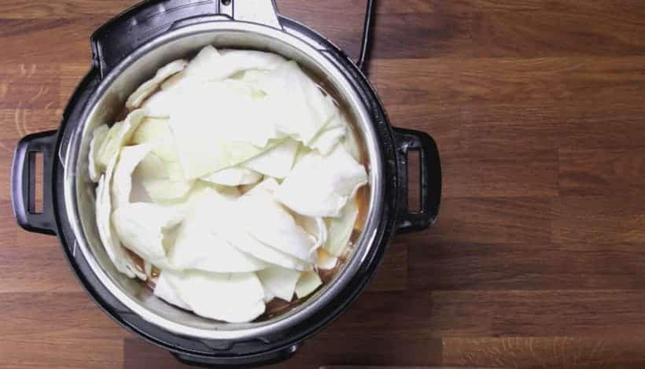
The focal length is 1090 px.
What's the minimum gripper opening that fits around the inner pot rim?
[A] 0.235 m
[B] 0.512 m
[C] 1.113 m
[D] 2.420 m

[A]

Before the grasp: does the stainless steel inner pot fit within a 0.4 m grip aperture?
[A] No
[B] Yes

[B]

What is the Euclidean distance between the chopped cabbage at 219,294 and the inner pot rim at 328,288?
[A] 0.399 m
[B] 0.084 m
[C] 0.183 m

[B]

The chopped cabbage at 219,294 is how far from the camera?
[A] 0.432 m
[B] 0.828 m
[C] 1.586 m

[B]

How far is the stainless steel inner pot from me, looking through this camera?
[A] 0.832 m
[B] 1.545 m

[A]

